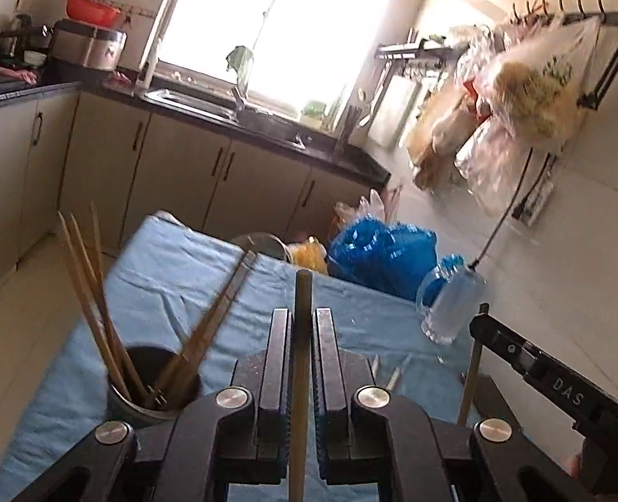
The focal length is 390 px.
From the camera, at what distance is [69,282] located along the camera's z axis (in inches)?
56.64

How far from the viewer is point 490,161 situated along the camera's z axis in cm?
92.4

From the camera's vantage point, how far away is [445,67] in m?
1.42

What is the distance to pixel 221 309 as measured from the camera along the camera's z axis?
12.79 inches

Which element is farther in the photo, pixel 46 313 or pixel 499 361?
pixel 46 313

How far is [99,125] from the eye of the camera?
1465 millimetres

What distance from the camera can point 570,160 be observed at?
2.448ft

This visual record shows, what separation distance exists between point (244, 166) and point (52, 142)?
0.84 m

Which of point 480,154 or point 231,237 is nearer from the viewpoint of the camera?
point 480,154

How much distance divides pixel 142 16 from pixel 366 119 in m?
1.39

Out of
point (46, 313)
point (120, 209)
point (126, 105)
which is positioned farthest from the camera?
point (120, 209)

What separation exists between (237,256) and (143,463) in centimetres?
70.1

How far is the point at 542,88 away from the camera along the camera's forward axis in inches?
26.71

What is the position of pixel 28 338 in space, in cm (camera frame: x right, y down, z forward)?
(-96.9, 32.8, 108.0)

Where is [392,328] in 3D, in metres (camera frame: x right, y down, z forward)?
(0.164, 0.155, 0.753)

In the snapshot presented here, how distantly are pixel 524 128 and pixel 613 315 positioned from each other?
18.03 inches

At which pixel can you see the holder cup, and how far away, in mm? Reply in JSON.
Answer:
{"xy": [149, 375], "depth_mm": 318}

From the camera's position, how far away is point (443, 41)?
1242 millimetres
